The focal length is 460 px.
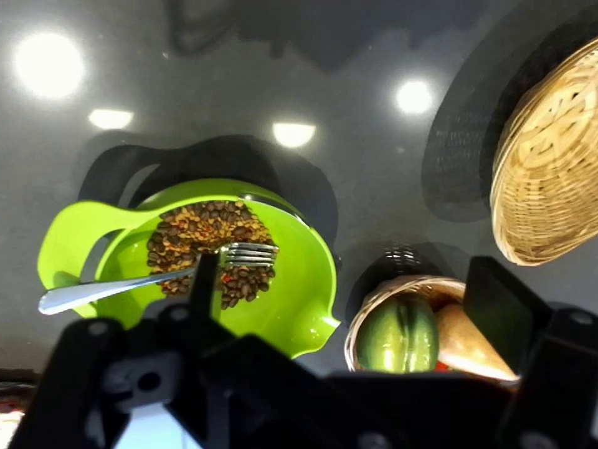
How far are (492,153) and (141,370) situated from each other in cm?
42.8

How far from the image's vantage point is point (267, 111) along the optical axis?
37.9 centimetres

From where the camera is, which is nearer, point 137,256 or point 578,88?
point 137,256

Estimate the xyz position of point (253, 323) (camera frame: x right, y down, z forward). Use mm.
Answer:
(-44, 95, 436)

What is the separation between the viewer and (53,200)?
1.205 feet

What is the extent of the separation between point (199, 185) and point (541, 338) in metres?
0.27

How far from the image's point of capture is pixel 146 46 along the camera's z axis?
13.08 inches

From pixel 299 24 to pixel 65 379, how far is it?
0.33 metres

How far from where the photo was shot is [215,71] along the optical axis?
1.160 ft

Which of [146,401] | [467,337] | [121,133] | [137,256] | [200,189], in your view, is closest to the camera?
[146,401]

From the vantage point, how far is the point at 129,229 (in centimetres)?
30.8

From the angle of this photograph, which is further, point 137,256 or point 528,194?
point 528,194

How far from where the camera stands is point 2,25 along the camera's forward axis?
0.30 m

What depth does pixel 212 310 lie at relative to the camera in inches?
4.97

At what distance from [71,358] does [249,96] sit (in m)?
0.31

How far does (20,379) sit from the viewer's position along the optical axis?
1.448 ft

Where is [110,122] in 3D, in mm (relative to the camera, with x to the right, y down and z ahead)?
(-149, -81, 351)
